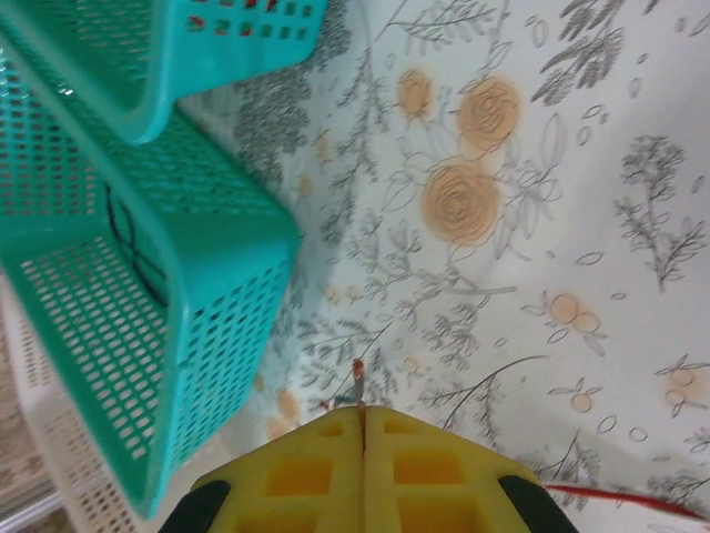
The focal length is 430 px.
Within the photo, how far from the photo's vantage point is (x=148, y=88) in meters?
0.16

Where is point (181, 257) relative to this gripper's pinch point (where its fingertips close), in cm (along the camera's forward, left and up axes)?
(8.2, 7.3, 3.9)

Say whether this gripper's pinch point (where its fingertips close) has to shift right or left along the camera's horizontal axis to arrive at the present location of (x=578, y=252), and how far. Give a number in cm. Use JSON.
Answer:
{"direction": "right", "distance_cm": 8.7}

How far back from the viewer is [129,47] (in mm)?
219

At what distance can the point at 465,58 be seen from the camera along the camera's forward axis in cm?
18.4

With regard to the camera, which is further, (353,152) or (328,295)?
(328,295)

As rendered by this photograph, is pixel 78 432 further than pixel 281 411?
Yes

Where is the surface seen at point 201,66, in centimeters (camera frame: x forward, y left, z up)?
(16.4, 6.0, 7.6)

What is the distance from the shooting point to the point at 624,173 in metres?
0.16

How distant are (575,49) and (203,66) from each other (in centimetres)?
13.9

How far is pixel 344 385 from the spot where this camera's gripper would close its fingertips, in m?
0.20

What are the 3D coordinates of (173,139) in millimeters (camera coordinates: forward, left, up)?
(267, 115, 79)

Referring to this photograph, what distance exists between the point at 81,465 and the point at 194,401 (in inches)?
17.28

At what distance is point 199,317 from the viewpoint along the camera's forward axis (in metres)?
0.20

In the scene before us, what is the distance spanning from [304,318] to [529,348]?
15.4cm

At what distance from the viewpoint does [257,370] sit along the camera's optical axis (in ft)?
1.17

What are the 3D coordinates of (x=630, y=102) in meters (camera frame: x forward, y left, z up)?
(0.149, -0.095, 0.057)

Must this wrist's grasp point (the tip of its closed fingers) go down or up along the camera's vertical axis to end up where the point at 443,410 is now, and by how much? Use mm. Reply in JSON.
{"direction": "down", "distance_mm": 44}

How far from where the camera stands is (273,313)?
1.005ft

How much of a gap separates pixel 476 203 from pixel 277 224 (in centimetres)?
11.8

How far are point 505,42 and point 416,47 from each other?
0.04 metres

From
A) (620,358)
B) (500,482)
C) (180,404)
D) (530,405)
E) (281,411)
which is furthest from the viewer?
(281,411)

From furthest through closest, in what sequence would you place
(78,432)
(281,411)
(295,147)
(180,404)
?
(78,432), (281,411), (295,147), (180,404)

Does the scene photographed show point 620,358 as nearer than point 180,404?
Yes

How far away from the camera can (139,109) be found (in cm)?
16.3

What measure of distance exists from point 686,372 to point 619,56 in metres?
0.12

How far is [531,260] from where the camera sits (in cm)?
18.6
